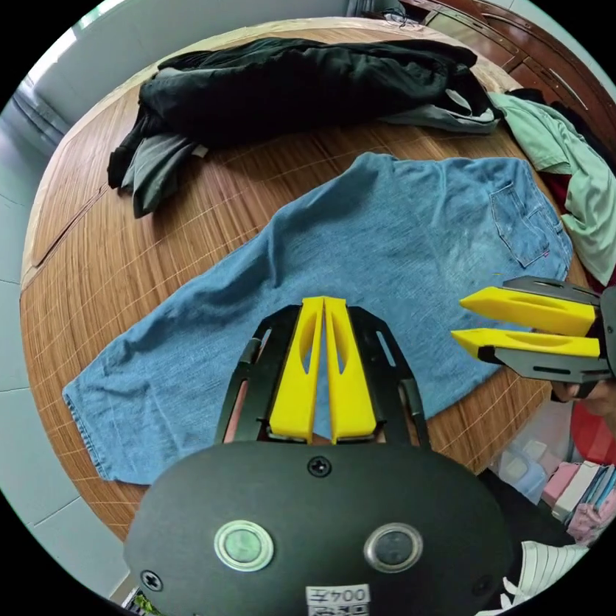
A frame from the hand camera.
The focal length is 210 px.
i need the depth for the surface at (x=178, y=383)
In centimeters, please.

About 26.9 cm from the camera.

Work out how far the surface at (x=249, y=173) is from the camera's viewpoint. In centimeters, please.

30.7 cm from the camera.

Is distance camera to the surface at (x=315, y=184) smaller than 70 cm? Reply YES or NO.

YES.

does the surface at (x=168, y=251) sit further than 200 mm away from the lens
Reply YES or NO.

YES.

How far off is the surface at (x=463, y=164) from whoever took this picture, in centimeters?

28.2 cm or so.

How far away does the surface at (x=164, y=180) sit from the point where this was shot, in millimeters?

Looks like 266 mm.

